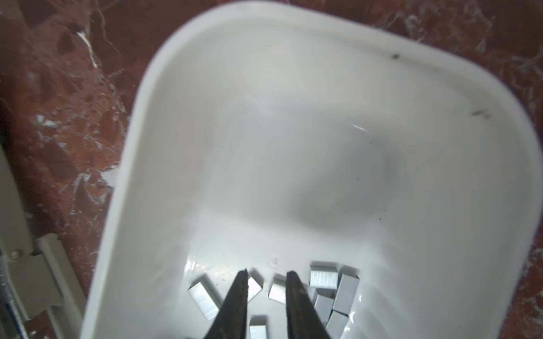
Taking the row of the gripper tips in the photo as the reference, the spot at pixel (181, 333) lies below it.
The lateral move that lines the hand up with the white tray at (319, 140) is 4 cm to the right.
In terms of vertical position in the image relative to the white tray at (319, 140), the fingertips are further down.
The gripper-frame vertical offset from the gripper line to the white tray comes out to 4 cm up.
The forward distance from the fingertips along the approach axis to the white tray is 7 cm.
